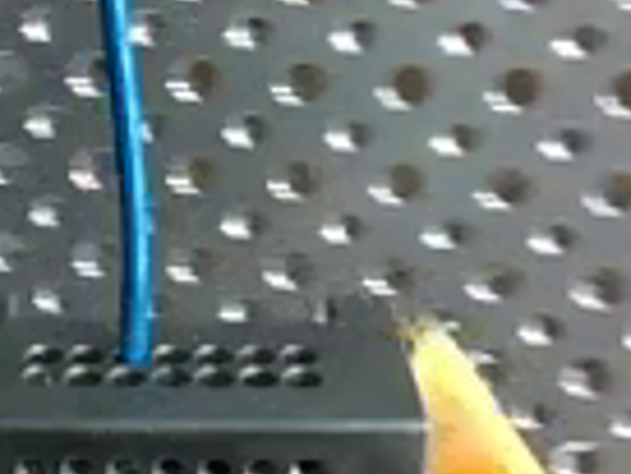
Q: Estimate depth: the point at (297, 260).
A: 0.285 m
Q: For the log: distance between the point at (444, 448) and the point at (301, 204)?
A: 0.161 m
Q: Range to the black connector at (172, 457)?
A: 0.109 m
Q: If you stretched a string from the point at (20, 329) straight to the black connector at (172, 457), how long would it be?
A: 0.021 m
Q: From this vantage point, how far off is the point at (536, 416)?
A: 0.296 m
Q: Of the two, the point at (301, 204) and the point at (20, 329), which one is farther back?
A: the point at (301, 204)
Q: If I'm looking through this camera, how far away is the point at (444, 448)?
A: 0.119 m
